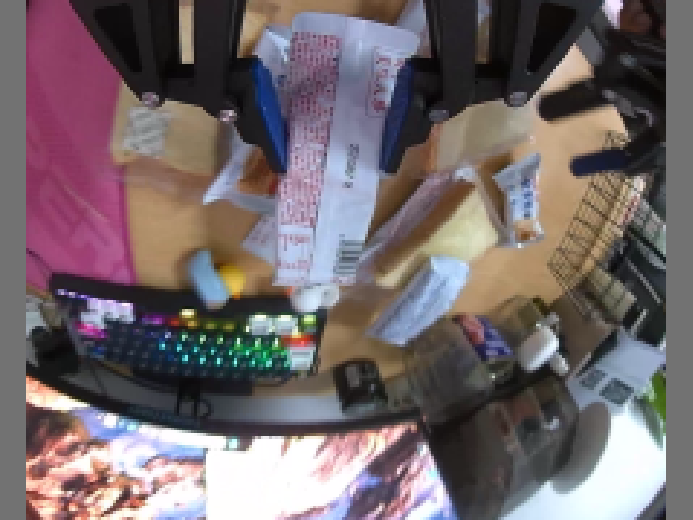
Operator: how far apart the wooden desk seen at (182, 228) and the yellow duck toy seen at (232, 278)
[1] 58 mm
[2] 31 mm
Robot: [1]
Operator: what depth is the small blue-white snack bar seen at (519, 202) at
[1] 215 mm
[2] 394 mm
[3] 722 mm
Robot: [1]
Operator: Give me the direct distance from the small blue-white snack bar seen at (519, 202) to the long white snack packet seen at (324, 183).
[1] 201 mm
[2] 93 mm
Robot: [1]
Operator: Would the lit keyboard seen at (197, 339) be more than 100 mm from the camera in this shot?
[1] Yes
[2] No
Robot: [1]
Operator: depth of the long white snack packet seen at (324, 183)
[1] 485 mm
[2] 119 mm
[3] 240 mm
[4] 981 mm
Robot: [2]
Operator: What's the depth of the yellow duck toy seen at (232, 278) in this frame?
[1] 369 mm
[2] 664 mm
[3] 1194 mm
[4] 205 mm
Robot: [4]
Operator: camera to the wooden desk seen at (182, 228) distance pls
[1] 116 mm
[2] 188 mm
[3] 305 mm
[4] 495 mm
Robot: [2]
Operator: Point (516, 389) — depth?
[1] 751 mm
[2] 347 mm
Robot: [2]
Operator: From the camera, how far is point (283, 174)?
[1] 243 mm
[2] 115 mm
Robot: [2]
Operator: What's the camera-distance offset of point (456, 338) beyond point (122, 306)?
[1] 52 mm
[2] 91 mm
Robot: [2]
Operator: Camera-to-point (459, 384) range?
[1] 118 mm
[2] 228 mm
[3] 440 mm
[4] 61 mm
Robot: [2]
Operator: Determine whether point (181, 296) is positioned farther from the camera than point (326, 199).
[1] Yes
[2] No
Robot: [1]
